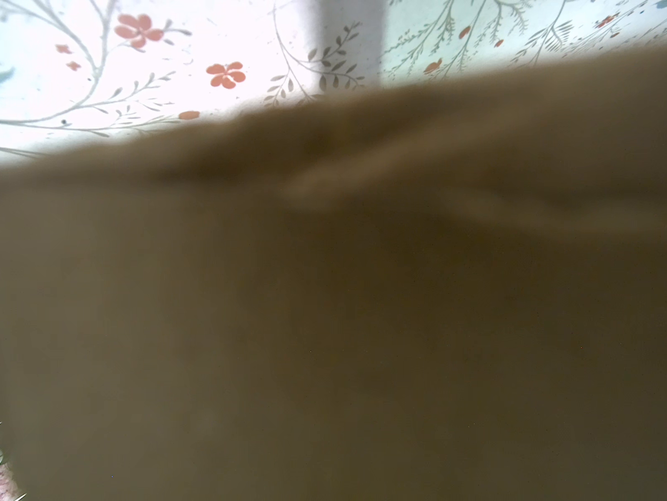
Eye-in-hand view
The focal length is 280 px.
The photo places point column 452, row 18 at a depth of 6 inches.
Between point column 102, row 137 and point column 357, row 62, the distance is 5 inches.
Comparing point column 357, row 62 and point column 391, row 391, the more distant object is point column 357, row 62.
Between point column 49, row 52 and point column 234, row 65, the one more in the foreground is point column 49, row 52.
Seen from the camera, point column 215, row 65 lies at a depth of 5 inches.
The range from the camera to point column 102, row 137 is 5 inches.
